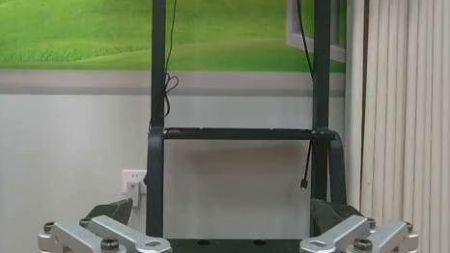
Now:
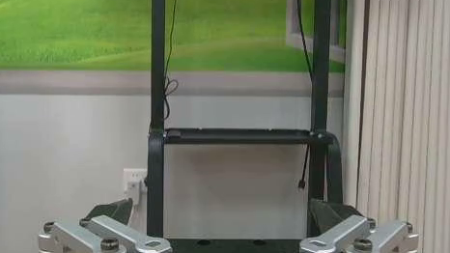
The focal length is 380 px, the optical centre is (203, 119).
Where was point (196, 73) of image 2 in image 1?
[196, 73]
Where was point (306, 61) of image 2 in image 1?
[307, 60]
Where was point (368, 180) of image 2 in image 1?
[371, 179]
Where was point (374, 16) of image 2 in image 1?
[374, 15]
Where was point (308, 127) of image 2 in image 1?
[310, 127]
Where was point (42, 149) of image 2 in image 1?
[41, 149]
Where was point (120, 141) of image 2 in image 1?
[119, 141]
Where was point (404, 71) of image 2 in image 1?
[405, 70]
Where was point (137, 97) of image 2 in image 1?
[137, 96]
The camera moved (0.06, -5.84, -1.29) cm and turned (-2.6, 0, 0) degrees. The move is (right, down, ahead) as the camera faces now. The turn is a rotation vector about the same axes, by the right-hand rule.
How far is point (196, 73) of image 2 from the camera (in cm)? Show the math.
Match in image 1: (196, 73)
Lens distortion: small
Without the rotation = (196, 73) rotated by (2.6, 0, 0) degrees = (196, 55)
Parallax in y = 55 − 73 = -18 px
Pixels from centre = 55 − 119 = -64 px
Depth = (focal length × move down − pixels from centre × move ahead) / parallax = (380 × (-5.84) − (-64) × (-1.29)) / (-18) = (-2219.2 − 82.56) / (-18) = -2301.76 / (-18) = 127.9 cm
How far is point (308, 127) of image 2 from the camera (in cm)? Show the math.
Match in image 1: (310, 127)
Lens distortion: small
Without the rotation = (310, 127) rotated by (2.6, 0, 0) degrees = (310, 110)
Parallax in y = 110 − 127 = -17 px
Pixels from centre = 110 − 119 = -9 px
Depth = (focal length × move down − pixels from centre × move ahead) / parallax = (380 × (-5.84) − (-9) × (-1.29)) / (-17) = (-2219.2 − 11.61) / (-17) = -2230.81 / (-17) = 131.2 cm
